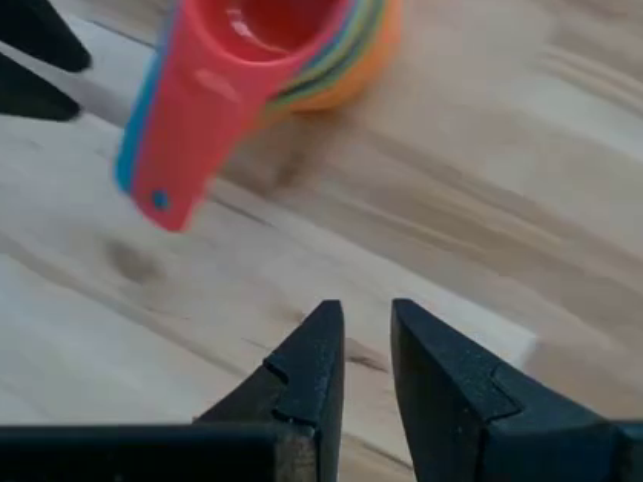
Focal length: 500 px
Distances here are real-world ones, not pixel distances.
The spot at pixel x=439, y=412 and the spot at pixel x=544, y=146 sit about 7.1 inches from each other.
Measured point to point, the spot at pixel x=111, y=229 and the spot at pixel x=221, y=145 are 4.8 inches apart.
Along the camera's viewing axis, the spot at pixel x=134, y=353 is 11.2 inches out.
